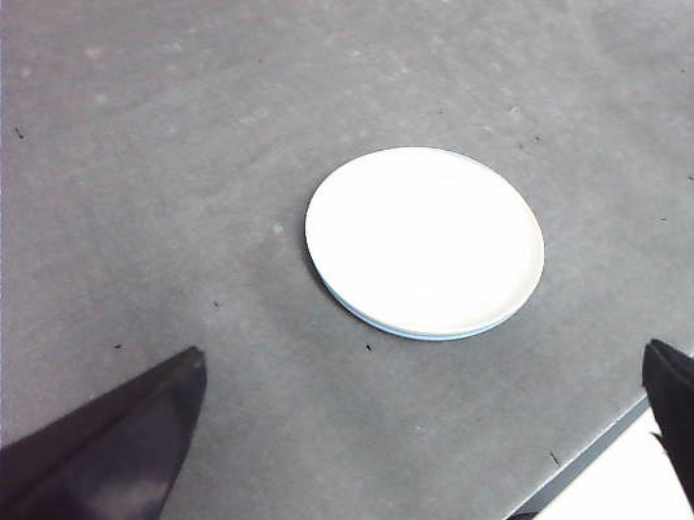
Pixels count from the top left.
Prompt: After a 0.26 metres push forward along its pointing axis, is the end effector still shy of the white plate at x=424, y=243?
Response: Yes.

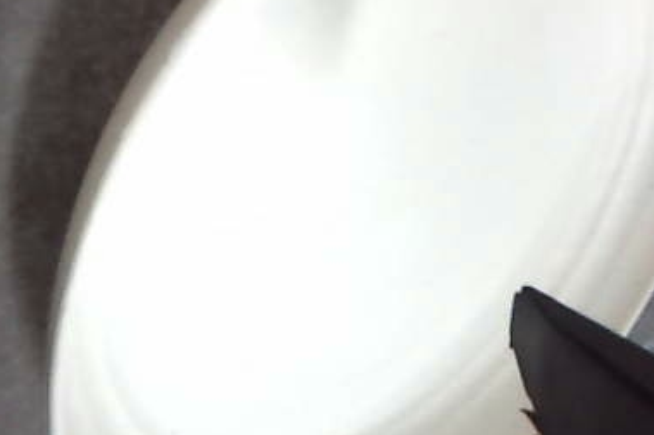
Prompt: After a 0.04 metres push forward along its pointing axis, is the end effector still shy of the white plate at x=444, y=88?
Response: Yes.

